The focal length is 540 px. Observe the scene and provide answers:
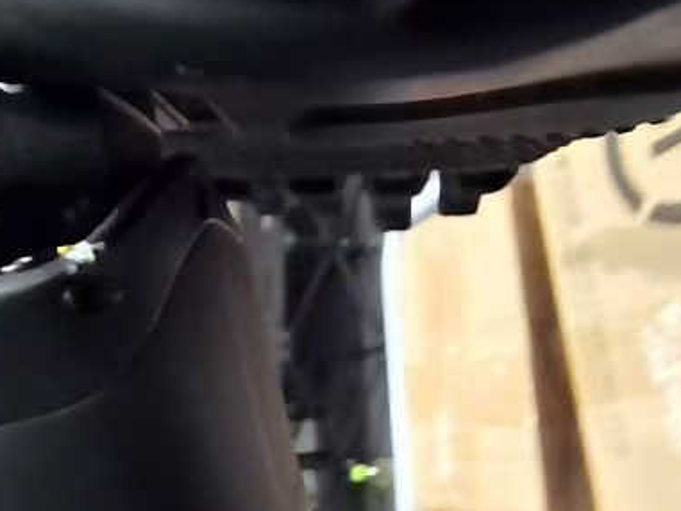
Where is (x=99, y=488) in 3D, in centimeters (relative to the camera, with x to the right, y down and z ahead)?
(-2.8, 2.7, 6.1)

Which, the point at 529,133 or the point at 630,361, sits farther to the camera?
the point at 630,361

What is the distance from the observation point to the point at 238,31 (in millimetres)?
53

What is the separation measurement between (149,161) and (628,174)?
0.791 feet

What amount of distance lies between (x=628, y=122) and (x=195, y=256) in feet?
0.19

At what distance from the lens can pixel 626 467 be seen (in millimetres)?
250

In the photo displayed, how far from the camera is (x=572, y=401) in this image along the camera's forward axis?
295 mm

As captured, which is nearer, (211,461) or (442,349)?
(211,461)

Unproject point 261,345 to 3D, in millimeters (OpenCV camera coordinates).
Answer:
(-12, 14, 84)

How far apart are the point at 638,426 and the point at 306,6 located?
254 mm

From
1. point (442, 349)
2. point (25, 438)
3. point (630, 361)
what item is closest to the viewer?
point (25, 438)

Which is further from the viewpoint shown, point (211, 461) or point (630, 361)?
point (630, 361)

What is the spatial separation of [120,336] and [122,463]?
0.02m

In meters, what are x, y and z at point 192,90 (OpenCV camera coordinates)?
(-0.017, -0.019, 0.061)

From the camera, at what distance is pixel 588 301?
270mm

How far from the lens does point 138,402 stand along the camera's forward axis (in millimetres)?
61

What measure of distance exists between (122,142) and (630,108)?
0.201ft

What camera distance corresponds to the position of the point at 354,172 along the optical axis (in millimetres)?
81

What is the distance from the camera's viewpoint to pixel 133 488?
63 mm

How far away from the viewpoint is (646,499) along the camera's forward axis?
241 mm

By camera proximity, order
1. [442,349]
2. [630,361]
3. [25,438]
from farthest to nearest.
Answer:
[442,349], [630,361], [25,438]

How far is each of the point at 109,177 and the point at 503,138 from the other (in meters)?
0.05

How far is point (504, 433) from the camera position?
11.69 inches
